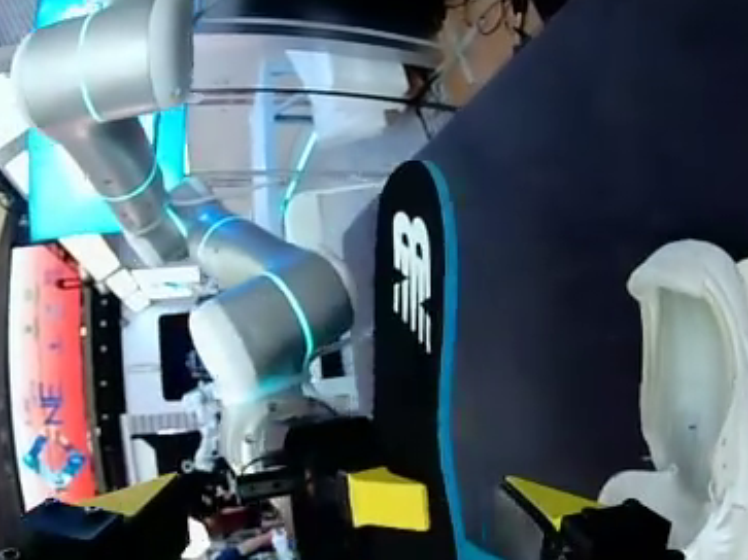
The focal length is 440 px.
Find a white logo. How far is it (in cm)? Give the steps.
Pixel: (413, 246)
Edge pixels: (412, 219), (412, 330)
Size in pixels = 330 − 219 = 111 px
Actual size ≈ 4.6 cm
Depth = focal length × actual size ÷ size in pixels = 440 × 4.6 ÷ 111 = 18.2 cm
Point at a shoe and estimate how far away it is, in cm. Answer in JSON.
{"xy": [695, 381], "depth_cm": 24.3}
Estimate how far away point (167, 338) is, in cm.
657.9
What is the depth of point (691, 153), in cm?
25.2
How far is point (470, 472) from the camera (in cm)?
60.5
